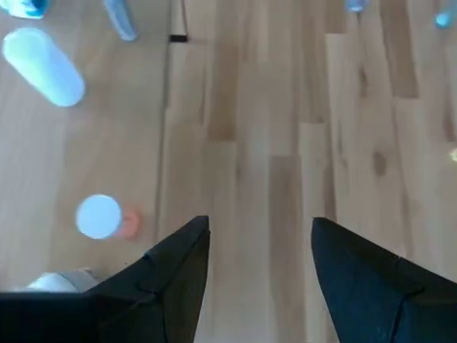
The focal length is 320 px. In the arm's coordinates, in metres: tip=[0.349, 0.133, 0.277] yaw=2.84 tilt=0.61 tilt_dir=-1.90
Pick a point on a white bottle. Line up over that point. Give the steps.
White bottle: at (34, 54)
Spot straight below the gripper: (241, 253)
Offset right in the picture ≈ -0.151 m
Offset up in the picture ≈ 0.127 m
Picture right, in the arm's axes = (cos(yaw), sin(yaw)) = (cos(2.84), sin(2.84)) = (-0.955, 0.297)
Picture up, in the arm's axes = (-sin(yaw), cos(yaw)) = (-0.297, -0.955)
Move = offset right × picture right + offset up × picture up = -0.151 × (-0.955, 0.297) + 0.127 × (-0.297, -0.955) = (0.106, -0.166) m
Goal = tip + move = (0.349, 0.133) + (0.106, -0.166) = (0.455, -0.033) m
Length of the move = √(0.106² + (-0.166)²) = 0.197 m
Lined up before moving (within 0.02 m)? 0.197 ≥ 0.02, so no
